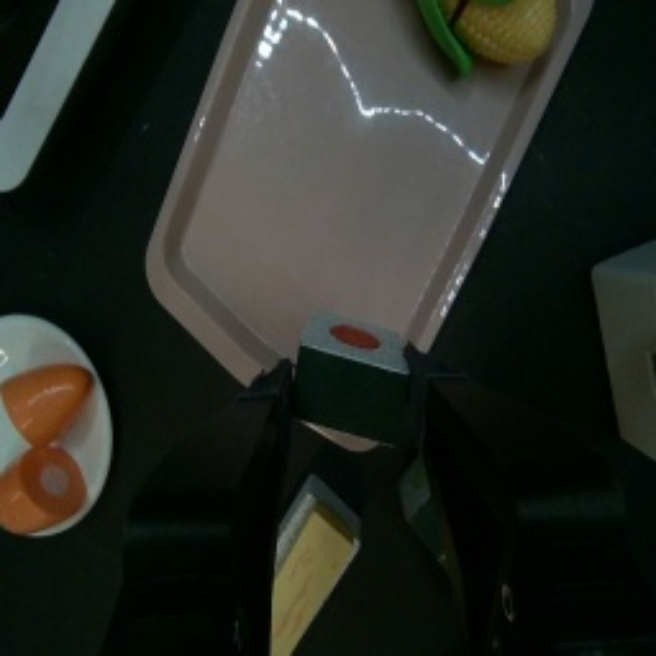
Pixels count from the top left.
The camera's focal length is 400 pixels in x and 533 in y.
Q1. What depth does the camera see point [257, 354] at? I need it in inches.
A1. It's about 8.9 inches away.

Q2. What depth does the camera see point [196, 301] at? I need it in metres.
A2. I'd say 0.226 metres.

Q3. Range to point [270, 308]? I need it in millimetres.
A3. The camera is 228 millimetres from point [270, 308].

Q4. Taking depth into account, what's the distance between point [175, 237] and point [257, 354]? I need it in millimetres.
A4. About 68 millimetres, straight-line.

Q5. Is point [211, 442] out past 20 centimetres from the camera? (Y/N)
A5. N

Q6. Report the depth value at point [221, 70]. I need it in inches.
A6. About 8.4 inches.

